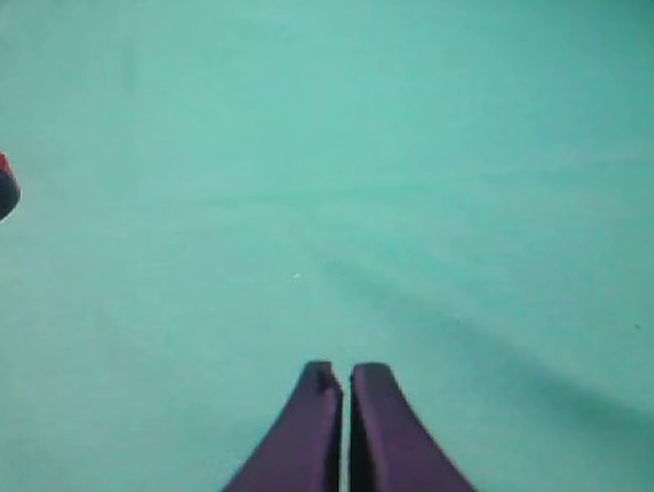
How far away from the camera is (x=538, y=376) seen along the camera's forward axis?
0.284 meters

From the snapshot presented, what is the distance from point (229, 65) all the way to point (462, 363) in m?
0.298

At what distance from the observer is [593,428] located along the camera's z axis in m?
0.266

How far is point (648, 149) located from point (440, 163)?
0.372 ft

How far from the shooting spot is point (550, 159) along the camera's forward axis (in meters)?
0.389

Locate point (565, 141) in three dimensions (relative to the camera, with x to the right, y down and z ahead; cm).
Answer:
(13.4, -5.9, 39.9)

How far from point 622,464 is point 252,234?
0.195m

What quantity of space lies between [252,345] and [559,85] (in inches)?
10.34

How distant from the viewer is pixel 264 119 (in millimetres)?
443

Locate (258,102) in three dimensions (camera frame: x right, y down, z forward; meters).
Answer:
(-0.044, -0.093, 0.460)

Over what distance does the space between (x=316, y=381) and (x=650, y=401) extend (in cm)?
20.9

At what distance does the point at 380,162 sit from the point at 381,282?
9.4 cm

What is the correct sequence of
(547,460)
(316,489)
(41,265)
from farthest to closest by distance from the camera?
(41,265), (547,460), (316,489)

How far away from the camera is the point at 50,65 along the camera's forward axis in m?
0.522

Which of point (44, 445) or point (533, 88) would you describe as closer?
point (44, 445)

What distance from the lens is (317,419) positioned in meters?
0.095

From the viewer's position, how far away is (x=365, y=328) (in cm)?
31.1

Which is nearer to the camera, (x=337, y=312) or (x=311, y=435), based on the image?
(x=311, y=435)

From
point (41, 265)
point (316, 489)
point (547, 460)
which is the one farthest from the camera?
point (41, 265)

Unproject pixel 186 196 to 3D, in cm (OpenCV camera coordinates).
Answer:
(-7.6, -2.7, 39.2)

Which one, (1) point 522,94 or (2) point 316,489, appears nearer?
(2) point 316,489

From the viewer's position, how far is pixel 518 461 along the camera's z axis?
10.19 inches

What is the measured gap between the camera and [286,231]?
14.30 inches
